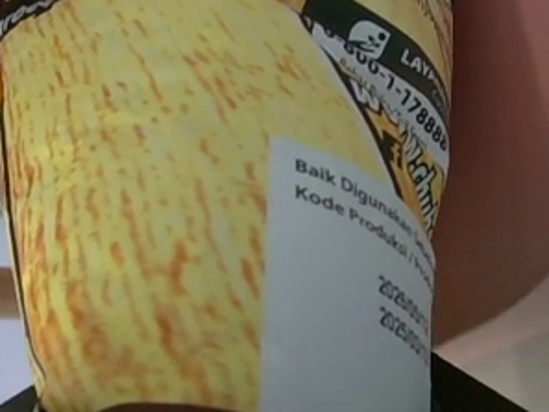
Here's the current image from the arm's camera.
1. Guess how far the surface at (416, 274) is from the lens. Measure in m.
0.090
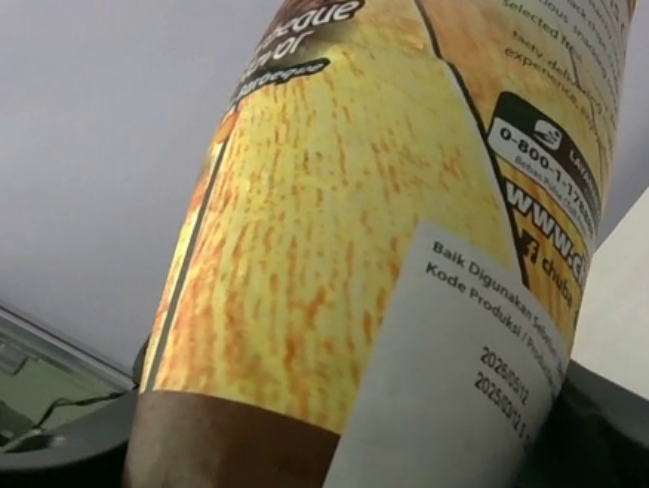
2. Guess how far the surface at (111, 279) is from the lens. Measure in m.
0.778
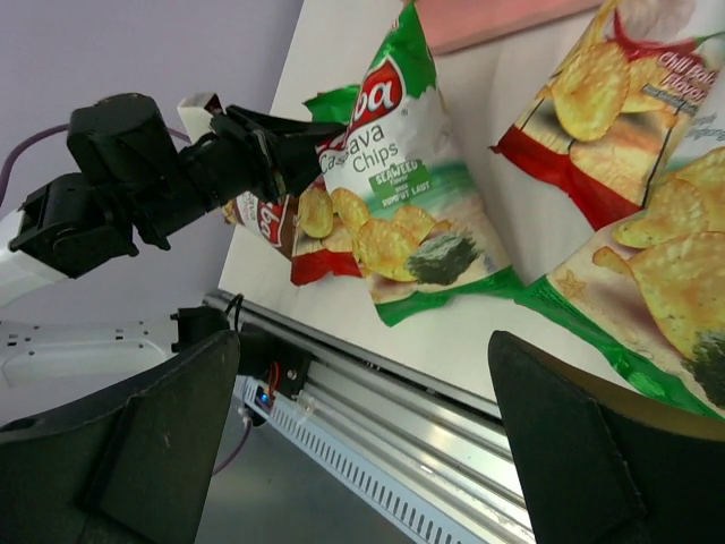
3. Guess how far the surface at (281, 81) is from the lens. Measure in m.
0.881
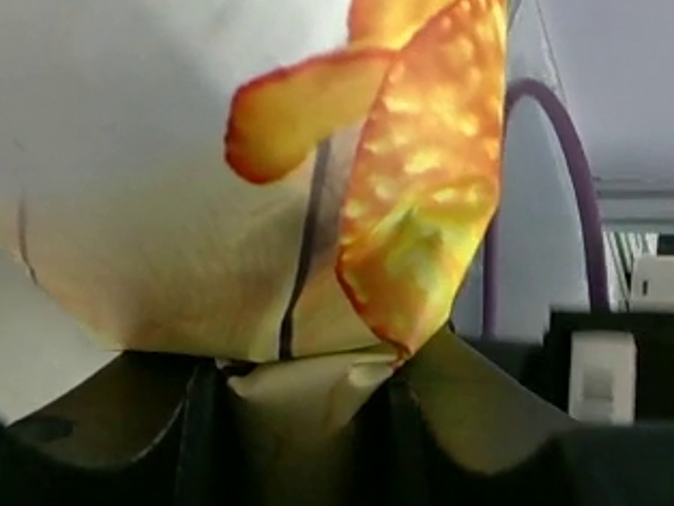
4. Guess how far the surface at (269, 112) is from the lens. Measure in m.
0.076
